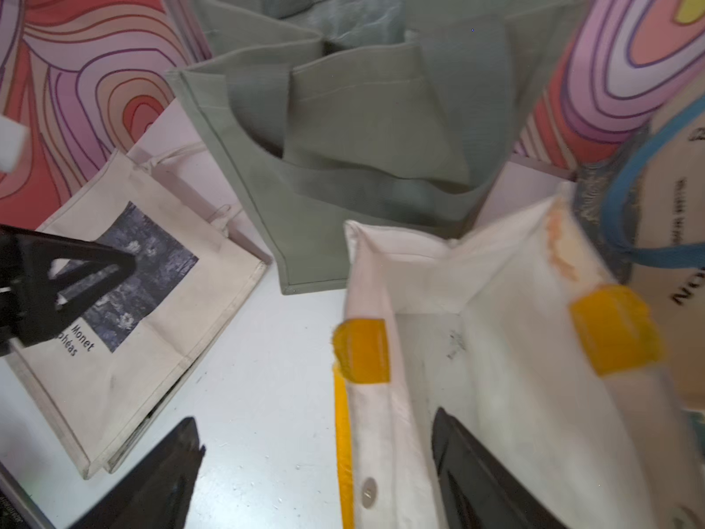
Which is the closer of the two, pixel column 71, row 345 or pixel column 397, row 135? Pixel column 397, row 135
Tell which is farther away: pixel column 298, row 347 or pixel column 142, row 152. Pixel column 142, row 152
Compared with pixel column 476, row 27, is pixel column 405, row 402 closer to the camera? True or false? False
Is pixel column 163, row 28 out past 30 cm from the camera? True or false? True
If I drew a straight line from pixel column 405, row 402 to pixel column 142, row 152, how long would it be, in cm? 62 cm
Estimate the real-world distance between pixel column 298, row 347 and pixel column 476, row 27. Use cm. 35 cm
